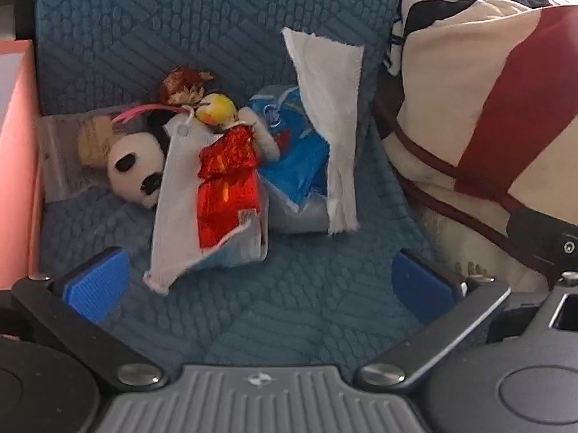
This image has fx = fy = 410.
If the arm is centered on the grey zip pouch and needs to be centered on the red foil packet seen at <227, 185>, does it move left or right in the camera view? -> right
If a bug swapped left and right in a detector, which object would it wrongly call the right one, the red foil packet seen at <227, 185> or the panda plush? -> the panda plush
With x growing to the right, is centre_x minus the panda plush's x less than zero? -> no
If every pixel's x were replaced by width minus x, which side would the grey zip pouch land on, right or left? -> right
